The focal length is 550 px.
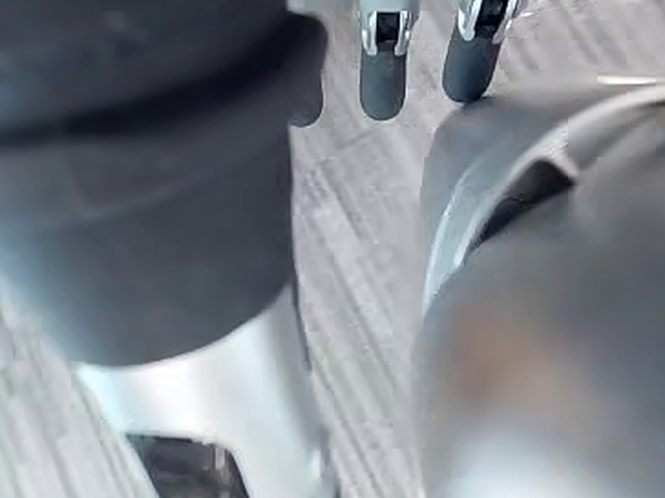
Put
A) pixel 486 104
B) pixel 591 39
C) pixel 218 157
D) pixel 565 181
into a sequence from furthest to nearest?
pixel 591 39, pixel 486 104, pixel 565 181, pixel 218 157

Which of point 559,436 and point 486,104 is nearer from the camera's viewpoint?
point 559,436

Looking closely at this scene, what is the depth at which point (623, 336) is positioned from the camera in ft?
0.263

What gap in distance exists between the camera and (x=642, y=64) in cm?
49.4

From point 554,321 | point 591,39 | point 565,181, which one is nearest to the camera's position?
point 554,321

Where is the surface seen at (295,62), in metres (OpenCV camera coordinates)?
(-0.003, -0.017, 0.049)

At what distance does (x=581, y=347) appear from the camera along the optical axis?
0.081 meters

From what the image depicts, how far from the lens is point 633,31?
19.51 inches

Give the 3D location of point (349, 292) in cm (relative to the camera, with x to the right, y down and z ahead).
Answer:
(1.9, 4.8, 61.4)

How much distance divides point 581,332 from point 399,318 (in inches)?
20.26

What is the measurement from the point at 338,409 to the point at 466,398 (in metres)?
0.567

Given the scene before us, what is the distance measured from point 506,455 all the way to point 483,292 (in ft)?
0.125

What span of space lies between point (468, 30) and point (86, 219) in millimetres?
161

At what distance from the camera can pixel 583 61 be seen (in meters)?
0.511

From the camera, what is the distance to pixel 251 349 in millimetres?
52

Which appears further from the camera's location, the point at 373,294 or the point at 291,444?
the point at 373,294

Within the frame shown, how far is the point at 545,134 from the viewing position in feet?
0.368

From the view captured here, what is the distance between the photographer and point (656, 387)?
0.239 ft

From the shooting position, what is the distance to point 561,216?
10.5 cm

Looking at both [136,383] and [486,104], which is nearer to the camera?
[136,383]

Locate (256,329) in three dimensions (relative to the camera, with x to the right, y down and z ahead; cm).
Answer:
(-0.7, 0.8, 5.2)

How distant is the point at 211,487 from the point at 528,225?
0.079 meters

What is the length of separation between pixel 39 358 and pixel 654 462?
0.893 meters
